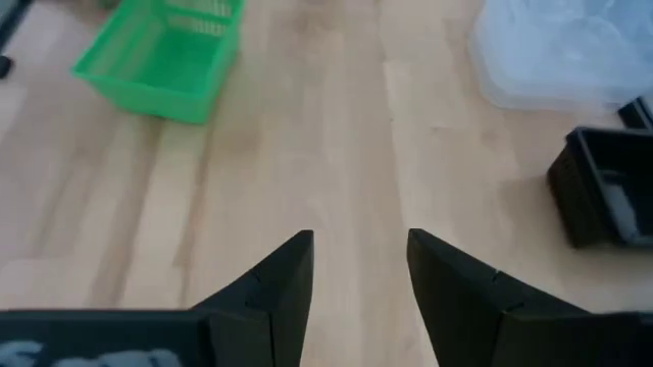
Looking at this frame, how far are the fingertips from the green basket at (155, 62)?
Around 35.9 cm.
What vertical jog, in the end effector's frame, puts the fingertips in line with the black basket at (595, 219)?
Down by 6.9 cm.
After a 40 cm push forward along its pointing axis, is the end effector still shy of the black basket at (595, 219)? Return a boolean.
False
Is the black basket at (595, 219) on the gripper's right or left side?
Right.
